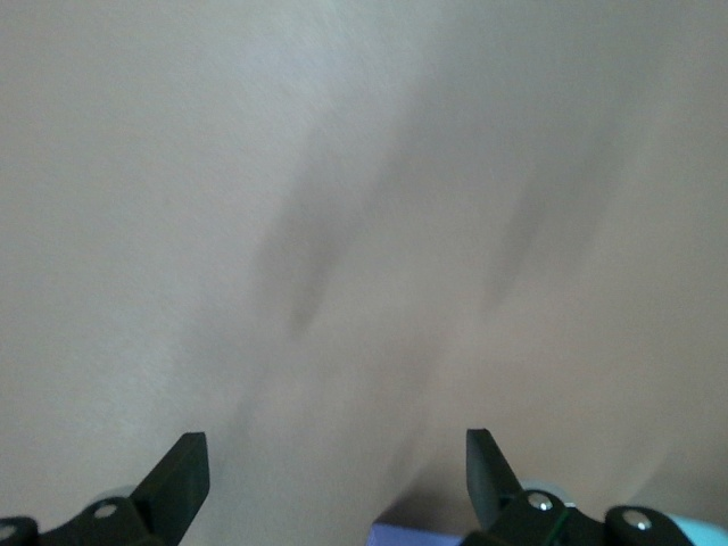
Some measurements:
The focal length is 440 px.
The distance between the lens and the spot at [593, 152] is 23 cm.
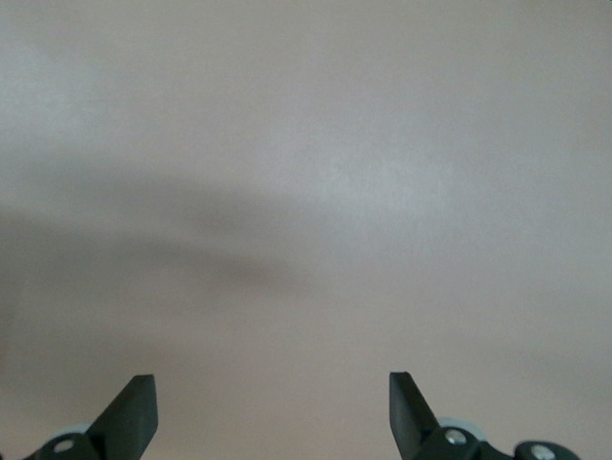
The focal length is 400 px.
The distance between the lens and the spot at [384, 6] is 44 cm.
